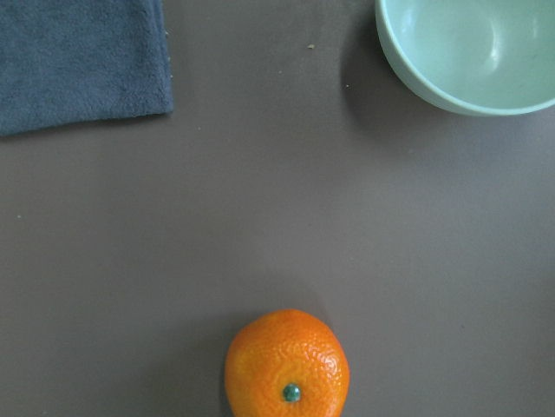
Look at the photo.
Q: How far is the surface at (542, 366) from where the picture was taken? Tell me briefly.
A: Estimated at 27 centimeters.
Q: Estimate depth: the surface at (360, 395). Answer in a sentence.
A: The depth is 27 centimeters.
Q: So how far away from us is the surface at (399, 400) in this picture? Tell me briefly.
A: Approximately 27 centimeters.
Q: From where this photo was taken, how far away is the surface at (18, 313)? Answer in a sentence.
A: The camera is 26 centimeters from the surface at (18, 313).
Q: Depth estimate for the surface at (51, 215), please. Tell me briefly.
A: About 26 centimeters.
